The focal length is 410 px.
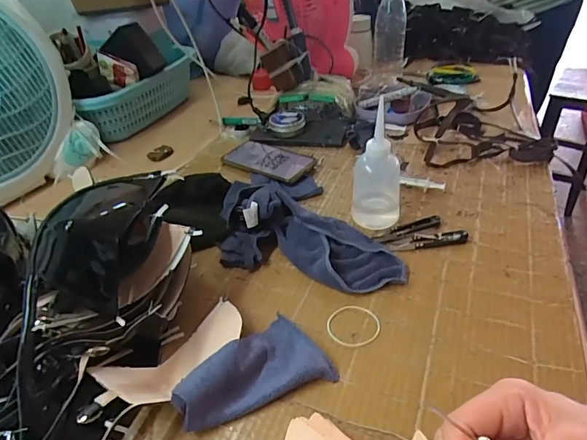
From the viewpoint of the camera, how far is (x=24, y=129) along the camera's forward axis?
679mm

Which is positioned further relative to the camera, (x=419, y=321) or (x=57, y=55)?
(x=57, y=55)

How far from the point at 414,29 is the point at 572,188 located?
1140 mm

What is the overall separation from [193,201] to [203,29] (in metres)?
0.68

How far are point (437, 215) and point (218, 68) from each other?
85.3cm

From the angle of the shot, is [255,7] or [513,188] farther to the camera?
[255,7]

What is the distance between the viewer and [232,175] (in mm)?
720

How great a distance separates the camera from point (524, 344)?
1.309 ft

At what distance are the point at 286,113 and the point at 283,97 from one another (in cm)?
5.0

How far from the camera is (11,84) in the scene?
0.65m

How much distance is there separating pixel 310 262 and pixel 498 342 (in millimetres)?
221

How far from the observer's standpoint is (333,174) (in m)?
0.69

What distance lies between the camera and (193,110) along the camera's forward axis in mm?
982

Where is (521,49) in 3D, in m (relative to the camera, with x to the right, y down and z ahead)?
(0.616, -0.458, 1.111)

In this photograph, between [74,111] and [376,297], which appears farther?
[74,111]

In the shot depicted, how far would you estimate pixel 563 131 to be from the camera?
7.653 ft

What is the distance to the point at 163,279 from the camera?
412 millimetres

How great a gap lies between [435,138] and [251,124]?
368mm

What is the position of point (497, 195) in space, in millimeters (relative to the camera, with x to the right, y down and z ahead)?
(298, -35, 594)

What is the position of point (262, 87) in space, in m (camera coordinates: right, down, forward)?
(-0.076, -0.327, 1.027)

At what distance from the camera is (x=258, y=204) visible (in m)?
0.54

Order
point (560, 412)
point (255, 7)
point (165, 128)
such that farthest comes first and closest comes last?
1. point (255, 7)
2. point (165, 128)
3. point (560, 412)

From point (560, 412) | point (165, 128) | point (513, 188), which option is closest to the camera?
point (560, 412)
